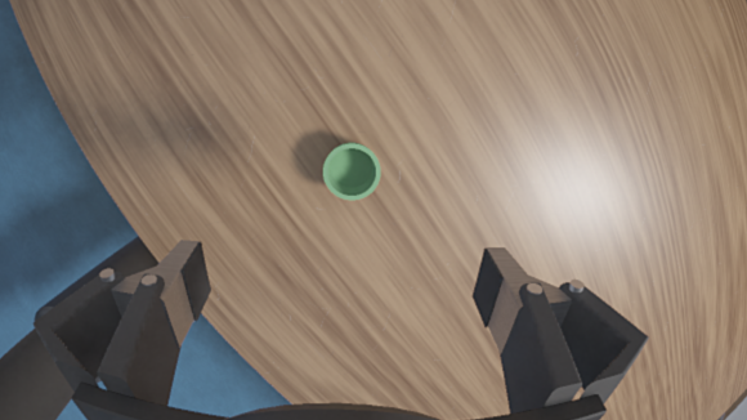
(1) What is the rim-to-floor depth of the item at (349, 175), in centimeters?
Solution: 1.6
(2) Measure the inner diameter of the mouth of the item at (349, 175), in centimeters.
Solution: 2.8
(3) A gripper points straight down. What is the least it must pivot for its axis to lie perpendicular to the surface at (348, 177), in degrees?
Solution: 0
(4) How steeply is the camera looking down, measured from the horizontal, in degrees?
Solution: 73
